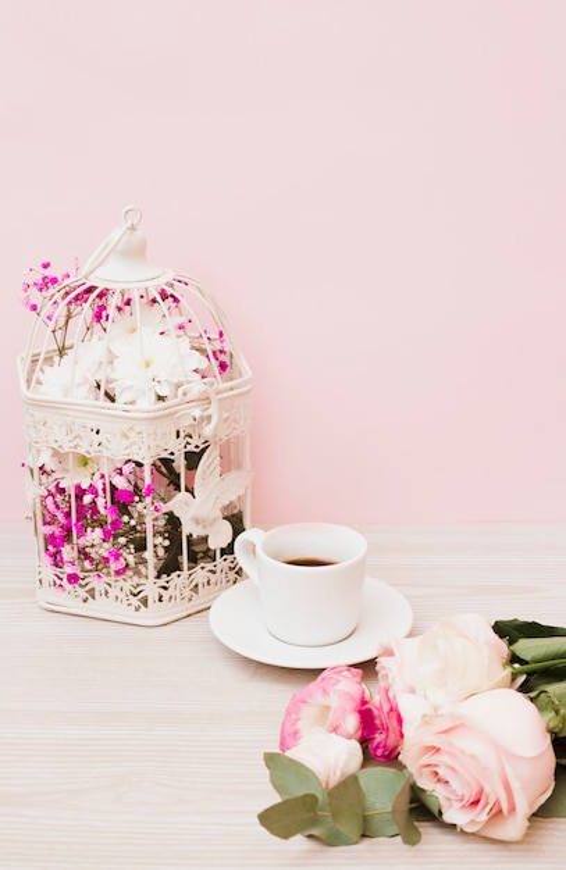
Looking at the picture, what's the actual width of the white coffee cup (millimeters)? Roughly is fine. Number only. 76
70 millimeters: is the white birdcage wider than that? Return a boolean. True
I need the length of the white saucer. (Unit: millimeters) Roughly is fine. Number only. 124
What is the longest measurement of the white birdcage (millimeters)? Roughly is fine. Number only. 263
